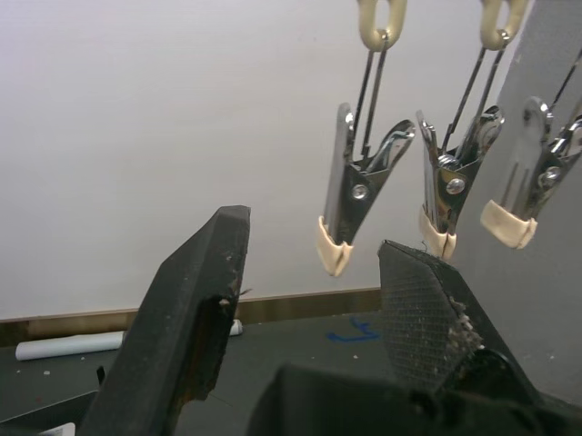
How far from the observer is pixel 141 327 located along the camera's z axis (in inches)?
2.67

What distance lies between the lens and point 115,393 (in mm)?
61

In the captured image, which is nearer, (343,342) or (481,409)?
(481,409)

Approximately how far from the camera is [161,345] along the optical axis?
6.4 centimetres

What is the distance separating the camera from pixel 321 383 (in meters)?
0.051

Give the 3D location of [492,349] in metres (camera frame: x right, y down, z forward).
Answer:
(0.036, 0.024, 0.063)

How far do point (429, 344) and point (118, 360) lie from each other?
0.201 ft

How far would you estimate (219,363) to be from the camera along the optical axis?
7.4 cm

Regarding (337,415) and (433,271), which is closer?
(337,415)

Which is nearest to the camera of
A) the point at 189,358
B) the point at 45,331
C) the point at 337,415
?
the point at 337,415

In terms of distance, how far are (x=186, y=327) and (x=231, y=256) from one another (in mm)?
17

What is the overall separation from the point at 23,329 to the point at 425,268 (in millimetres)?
962

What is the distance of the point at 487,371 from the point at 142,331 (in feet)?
0.210

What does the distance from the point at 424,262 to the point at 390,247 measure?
0.023 m

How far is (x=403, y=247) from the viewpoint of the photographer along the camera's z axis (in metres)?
0.100

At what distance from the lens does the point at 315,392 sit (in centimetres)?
4.9

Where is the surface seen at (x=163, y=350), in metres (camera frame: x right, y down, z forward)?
(-0.023, 0.024, 0.063)

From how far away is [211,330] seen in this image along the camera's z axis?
6.8 centimetres

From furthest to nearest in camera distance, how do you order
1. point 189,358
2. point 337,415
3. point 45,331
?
point 45,331, point 189,358, point 337,415

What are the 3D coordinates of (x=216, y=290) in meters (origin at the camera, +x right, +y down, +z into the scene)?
(-0.014, 0.014, 0.067)

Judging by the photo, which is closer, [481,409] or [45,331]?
[481,409]

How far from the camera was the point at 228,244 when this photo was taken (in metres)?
0.077

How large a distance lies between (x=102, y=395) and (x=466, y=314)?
0.068 m
